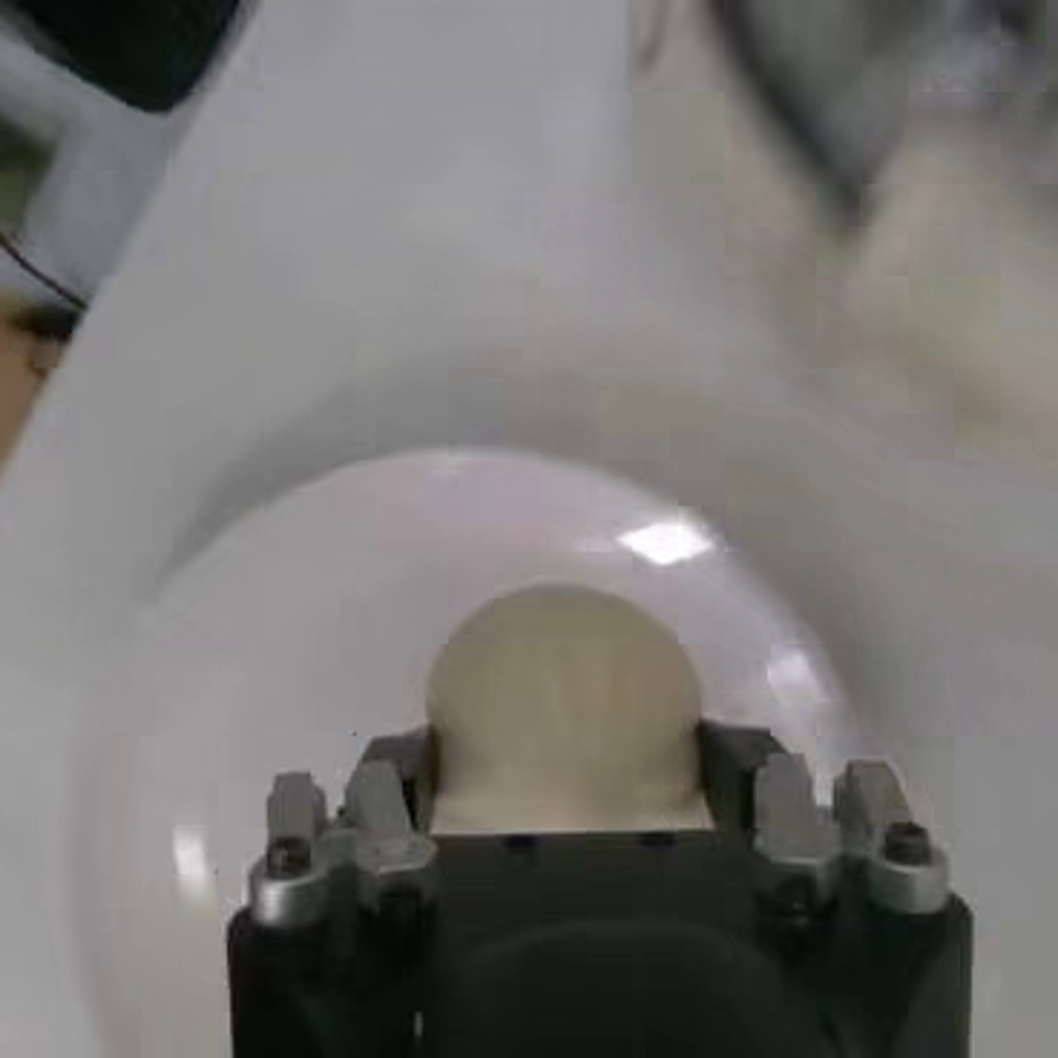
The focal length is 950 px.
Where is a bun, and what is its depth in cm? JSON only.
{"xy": [564, 705], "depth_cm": 22.4}
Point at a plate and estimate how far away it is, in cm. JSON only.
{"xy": [254, 748], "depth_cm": 37.9}
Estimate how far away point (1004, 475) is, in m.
0.41
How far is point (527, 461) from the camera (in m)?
0.37
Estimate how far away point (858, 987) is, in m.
0.13
